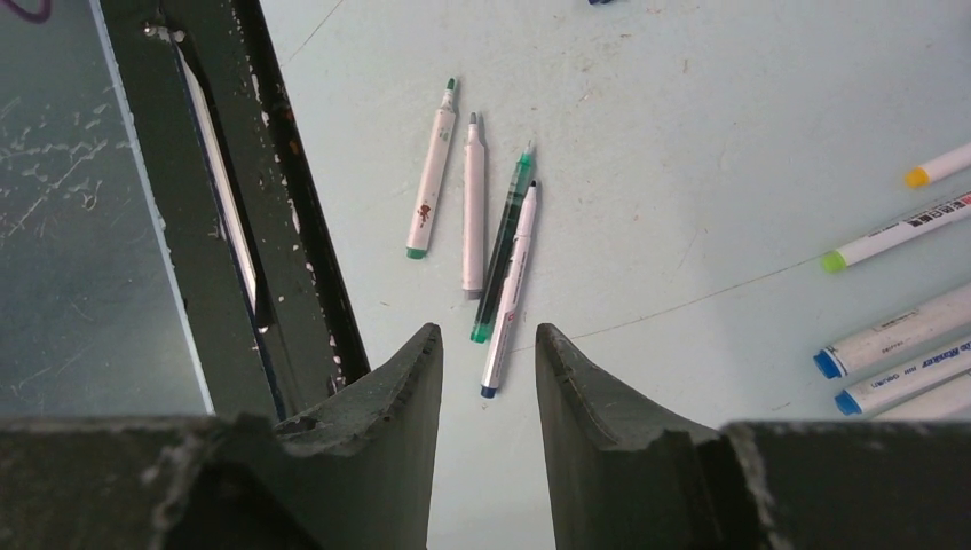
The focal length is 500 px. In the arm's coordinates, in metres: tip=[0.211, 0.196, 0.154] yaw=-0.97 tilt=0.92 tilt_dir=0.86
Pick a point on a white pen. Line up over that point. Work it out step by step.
White pen: pixel (523, 229)
Where the gripper would land: (568, 303)
Offset right in the picture ≈ -0.024 m
Offset up in the picture ≈ 0.043 m
Picture right, in the arm's axes = (cos(yaw), sin(yaw)) = (cos(-0.97), sin(-0.97)) = (0.565, -0.825)
Picture up, in the arm's axes = (-sin(yaw), cos(yaw)) = (0.825, 0.565)
Move = offset right × picture right + offset up × picture up = -0.024 × (0.565, -0.825) + 0.043 × (0.825, 0.565) = (0.022, 0.044) m
New position = tip + move = (0.211, 0.196) + (0.022, 0.044) = (0.233, 0.240) m
Length of the move = √(0.022² + 0.044²) = 0.049 m
Lined up already (within 0.02 m)? 0.049 ≥ 0.02, so no
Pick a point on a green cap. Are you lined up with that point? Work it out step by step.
Green cap: pixel (834, 264)
Where the gripper would land: (568, 303)
Offset right in the picture ≈ 0.133 m
Offset up in the picture ≈ 0.022 m
Picture right, in the arm's axes = (cos(yaw), sin(yaw)) = (cos(-0.97), sin(-0.97)) = (0.565, -0.825)
Picture up, in the arm's axes = (-sin(yaw), cos(yaw)) = (0.825, 0.565)
Move = offset right × picture right + offset up × picture up = 0.133 × (0.565, -0.825) + 0.022 × (0.825, 0.565) = (0.093, -0.097) m
New position = tip + move = (0.211, 0.196) + (0.093, -0.097) = (0.304, 0.099) m
Length of the move = √(0.093² + (-0.097)²) = 0.134 m
Lined up (within 0.02 m)? 0.134 ≥ 0.02, so no
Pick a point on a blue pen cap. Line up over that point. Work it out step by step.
Blue pen cap: pixel (847, 406)
Where the gripper would land: (568, 303)
Offset right in the picture ≈ 0.139 m
Offset up in the picture ≈ -0.048 m
Picture right, in the arm's axes = (cos(yaw), sin(yaw)) = (cos(-0.97), sin(-0.97)) = (0.565, -0.825)
Picture up, in the arm's axes = (-sin(yaw), cos(yaw)) = (0.825, 0.565)
Move = offset right × picture right + offset up × picture up = 0.139 × (0.565, -0.825) + (-0.048) × (0.825, 0.565) = (0.039, -0.142) m
New position = tip + move = (0.211, 0.196) + (0.039, -0.142) = (0.250, 0.054) m
Length of the move = √(0.039² + (-0.142)²) = 0.147 m
Lined up already (within 0.02 m)? 0.147 ≥ 0.02, so no
